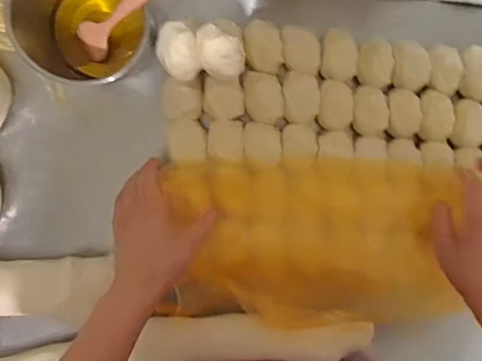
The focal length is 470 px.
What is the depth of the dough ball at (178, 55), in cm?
52.3
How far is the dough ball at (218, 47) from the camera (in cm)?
52.9
